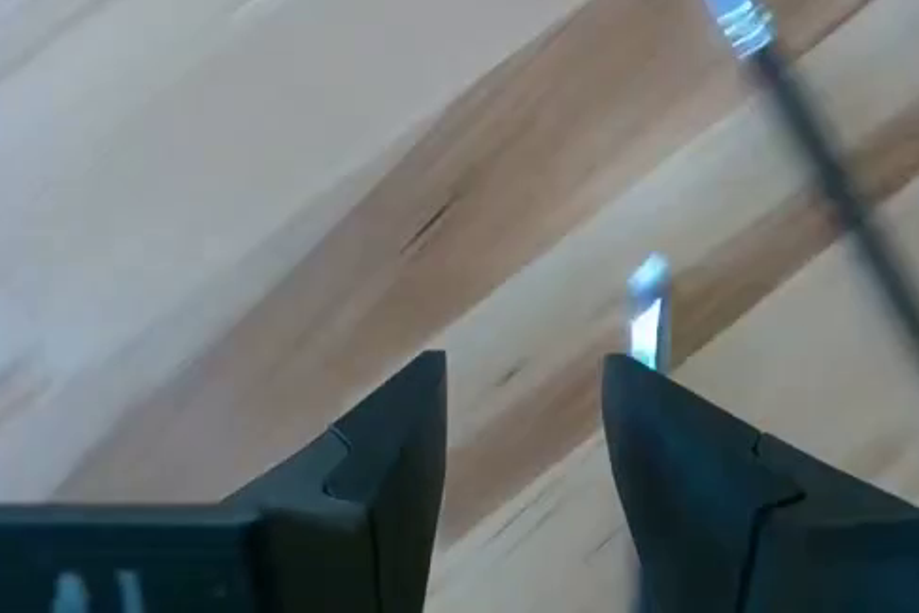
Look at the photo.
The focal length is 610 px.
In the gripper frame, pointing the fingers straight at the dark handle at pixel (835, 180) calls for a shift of 8 centimeters right and 3 centimeters up.
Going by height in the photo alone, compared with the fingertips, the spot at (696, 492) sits lower.
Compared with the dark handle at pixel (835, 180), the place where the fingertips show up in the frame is lower.
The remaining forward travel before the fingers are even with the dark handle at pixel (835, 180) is 5 centimeters.
